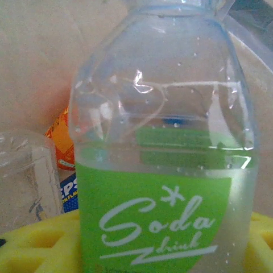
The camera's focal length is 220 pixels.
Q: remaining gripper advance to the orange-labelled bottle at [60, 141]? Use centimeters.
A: 12.2 cm
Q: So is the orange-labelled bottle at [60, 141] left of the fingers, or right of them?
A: left
